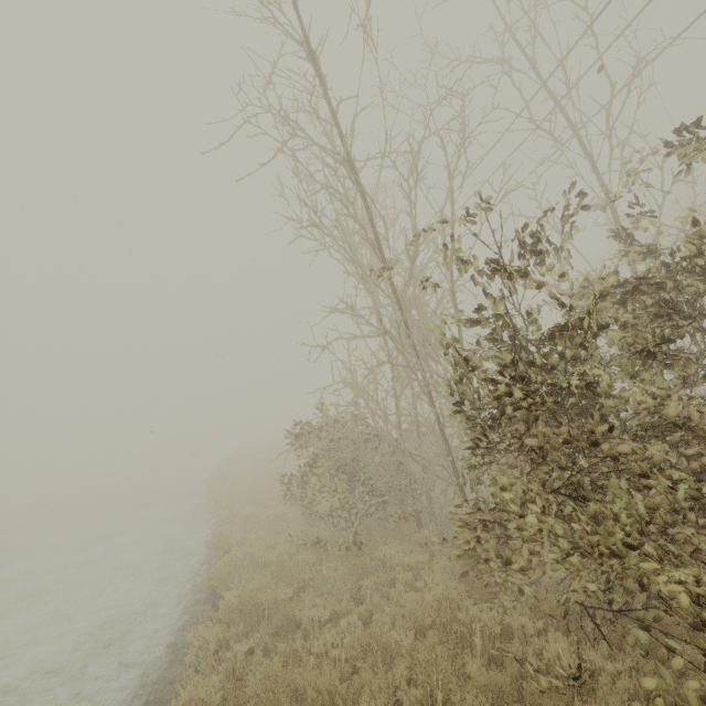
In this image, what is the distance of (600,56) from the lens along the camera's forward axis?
7.62 metres

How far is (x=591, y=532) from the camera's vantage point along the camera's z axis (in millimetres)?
3236

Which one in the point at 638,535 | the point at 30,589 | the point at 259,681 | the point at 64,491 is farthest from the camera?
the point at 64,491

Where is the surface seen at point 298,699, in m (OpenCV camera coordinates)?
(-0.68, 4.35, 4.43)

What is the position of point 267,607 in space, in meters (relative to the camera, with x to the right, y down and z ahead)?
(-1.56, 4.64, 6.44)

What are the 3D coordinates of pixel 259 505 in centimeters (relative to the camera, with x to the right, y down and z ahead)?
(-366, 600, 1386)

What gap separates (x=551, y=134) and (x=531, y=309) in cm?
745

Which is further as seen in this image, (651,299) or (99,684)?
(99,684)

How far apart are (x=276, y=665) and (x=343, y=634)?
1432 mm

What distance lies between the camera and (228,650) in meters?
5.91

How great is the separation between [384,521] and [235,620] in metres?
5.18

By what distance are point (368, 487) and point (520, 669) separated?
15.3ft

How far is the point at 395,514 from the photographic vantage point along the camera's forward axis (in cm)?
880

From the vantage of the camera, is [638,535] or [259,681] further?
[259,681]

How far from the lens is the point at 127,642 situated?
7074mm

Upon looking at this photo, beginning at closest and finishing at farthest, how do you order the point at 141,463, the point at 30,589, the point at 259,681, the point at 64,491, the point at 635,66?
the point at 259,681 → the point at 635,66 → the point at 30,589 → the point at 64,491 → the point at 141,463

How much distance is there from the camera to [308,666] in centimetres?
470

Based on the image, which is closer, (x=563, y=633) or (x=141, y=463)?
(x=563, y=633)

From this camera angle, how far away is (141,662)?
6352 mm

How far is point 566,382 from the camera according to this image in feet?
10.8

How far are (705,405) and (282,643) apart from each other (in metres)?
6.61

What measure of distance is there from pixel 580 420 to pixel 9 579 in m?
18.4
